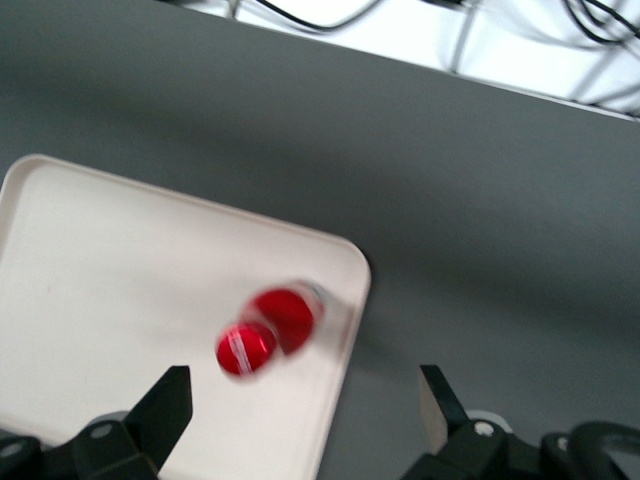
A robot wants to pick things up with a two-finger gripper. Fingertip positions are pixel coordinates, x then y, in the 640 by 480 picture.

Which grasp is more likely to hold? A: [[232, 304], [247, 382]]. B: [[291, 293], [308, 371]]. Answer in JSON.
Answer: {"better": "A", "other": "slips"}

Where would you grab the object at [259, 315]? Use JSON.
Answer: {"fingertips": [[237, 300], [294, 357]]}

